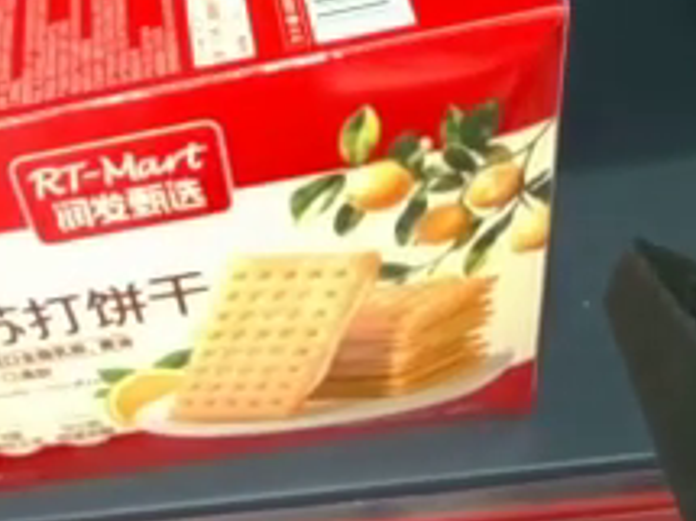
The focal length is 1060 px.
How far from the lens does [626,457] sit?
1.116 feet

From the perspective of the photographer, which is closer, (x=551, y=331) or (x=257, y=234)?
(x=257, y=234)

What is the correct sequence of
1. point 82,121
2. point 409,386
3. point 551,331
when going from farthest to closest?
point 551,331 → point 409,386 → point 82,121

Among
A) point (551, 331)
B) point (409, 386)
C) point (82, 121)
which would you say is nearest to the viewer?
point (82, 121)

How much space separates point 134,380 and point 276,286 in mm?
53

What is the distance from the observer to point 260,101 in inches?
9.30

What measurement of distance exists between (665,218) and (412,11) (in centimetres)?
19.3

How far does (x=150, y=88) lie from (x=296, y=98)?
3.2 cm

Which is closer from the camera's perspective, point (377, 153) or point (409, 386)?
point (377, 153)

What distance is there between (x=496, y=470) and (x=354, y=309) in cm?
8.2

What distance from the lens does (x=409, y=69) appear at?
240 millimetres

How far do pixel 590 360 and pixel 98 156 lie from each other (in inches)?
7.58

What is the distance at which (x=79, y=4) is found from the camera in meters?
0.252

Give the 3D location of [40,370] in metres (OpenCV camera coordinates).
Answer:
(-0.086, 0.031, 0.287)

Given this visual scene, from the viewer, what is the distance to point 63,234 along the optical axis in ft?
0.822

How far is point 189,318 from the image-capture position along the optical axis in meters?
0.280

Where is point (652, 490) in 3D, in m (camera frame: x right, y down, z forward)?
(0.087, 0.068, 0.334)

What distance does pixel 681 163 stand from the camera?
1.389ft

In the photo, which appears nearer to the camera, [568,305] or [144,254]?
[144,254]

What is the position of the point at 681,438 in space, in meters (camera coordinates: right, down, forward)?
(0.032, 0.018, 0.113)

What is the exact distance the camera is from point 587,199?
413 mm

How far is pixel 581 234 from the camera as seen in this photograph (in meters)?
0.402

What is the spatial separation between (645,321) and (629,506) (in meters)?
0.228
